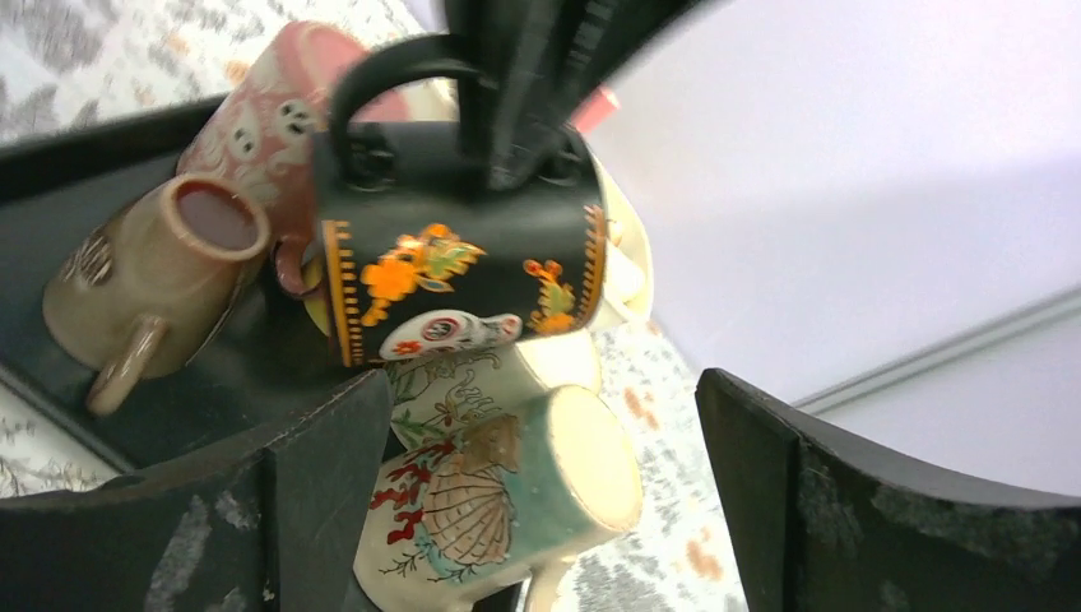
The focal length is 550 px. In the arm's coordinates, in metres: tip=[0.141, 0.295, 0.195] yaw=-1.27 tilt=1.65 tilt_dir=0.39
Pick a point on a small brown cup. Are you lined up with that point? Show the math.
Small brown cup: pixel (144, 287)
Going straight down, the gripper lands at: (213, 567)
Error right in the image ≈ -0.086 m
Error up in the image ≈ 0.067 m
Image right, in the arm's axes = (cos(yaw), sin(yaw)) = (cos(-1.27), sin(-1.27)) = (0.296, -0.955)
Image up, in the arm's axes = (-sin(yaw), cos(yaw)) = (0.955, 0.296)
Move = error right × image right + error up × image up = -0.086 × (0.296, -0.955) + 0.067 × (0.955, 0.296) = (0.039, 0.102) m
Goal = tip + move = (0.141, 0.295) + (0.039, 0.102) = (0.180, 0.397) m
Distance to move = √(0.039² + 0.102²) = 0.109 m
Lined up (within 0.02 m)? 0.109 ≥ 0.02, so no
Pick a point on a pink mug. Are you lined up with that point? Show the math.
Pink mug: pixel (249, 147)
Going straight down, the gripper lands at: (213, 567)
Error right in the image ≈ -0.089 m (as if seen from straight overhead; perspective puts the point's pixel right of the landing spot)
Error up in the image ≈ 0.170 m
Image right, in the arm's axes = (cos(yaw), sin(yaw)) = (cos(-1.27), sin(-1.27)) = (0.296, -0.955)
Image up, in the arm's axes = (-sin(yaw), cos(yaw)) = (0.955, 0.296)
Move = error right × image right + error up × image up = -0.089 × (0.296, -0.955) + 0.170 × (0.955, 0.296) = (0.136, 0.135) m
Goal = tip + move = (0.141, 0.295) + (0.136, 0.135) = (0.277, 0.430) m
Distance to move = √(0.136² + 0.135²) = 0.192 m
Lined up (within 0.02 m)? 0.192 ≥ 0.02, so no
